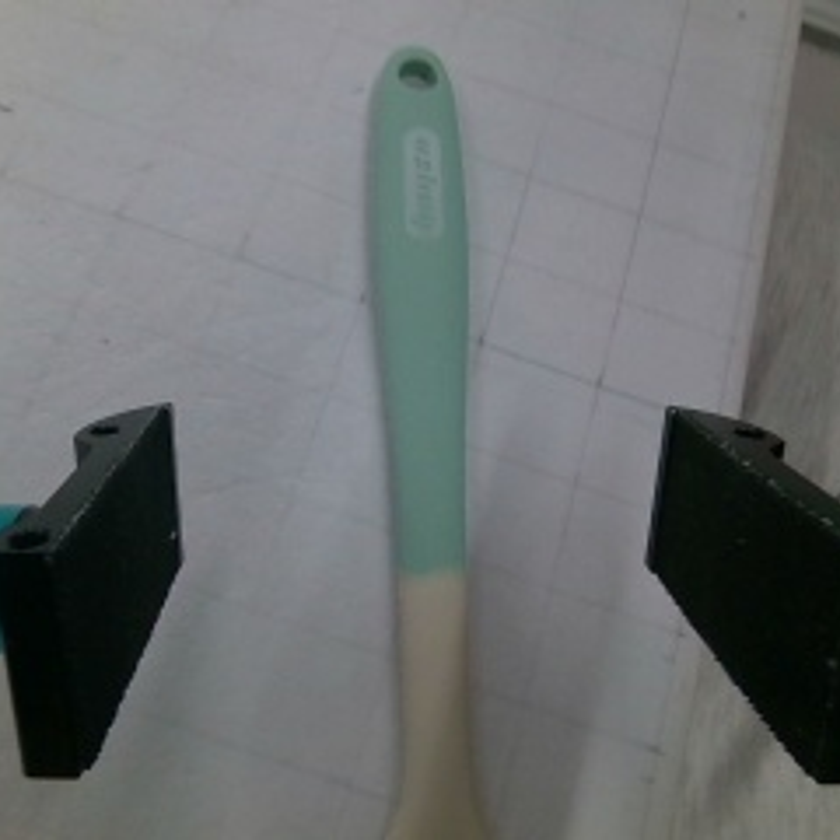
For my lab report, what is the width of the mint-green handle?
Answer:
17mm
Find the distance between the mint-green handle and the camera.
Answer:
145mm
